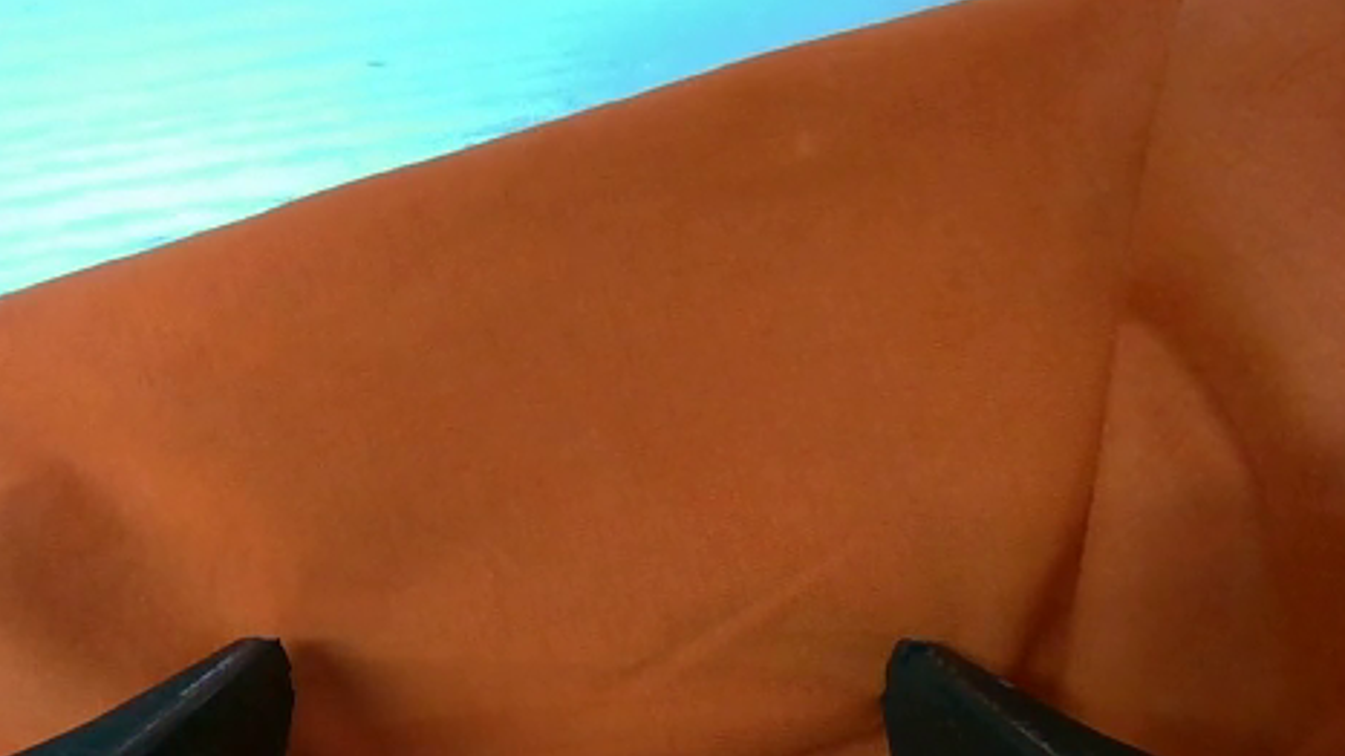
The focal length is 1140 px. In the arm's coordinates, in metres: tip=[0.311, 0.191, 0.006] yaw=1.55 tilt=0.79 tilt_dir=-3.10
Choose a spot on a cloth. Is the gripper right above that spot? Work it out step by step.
Cloth: pixel (1057, 324)
Where the gripper would land: (581, 667)
Offset right in the picture ≈ 0.059 m
Offset up in the picture ≈ 0.043 m
Picture right, in the arm's axes = (cos(yaw), sin(yaw)) = (cos(1.55), sin(1.55)) = (0.021, 1.000)
Picture up, in the arm's axes = (-sin(yaw), cos(yaw)) = (-1.000, 0.021)
Move = offset right × picture right + offset up × picture up = 0.059 × (0.021, 1.000) + 0.043 × (-1.000, 0.021) = (-0.042, 0.060) m
Target = tip + move = (0.311, 0.191) + (-0.042, 0.060) = (0.269, 0.251) m
Length of the move = √((-0.042)² + 0.060²) = 0.073 m
Lined up (within 0.02 m)? 0.073 ≥ 0.02, so no
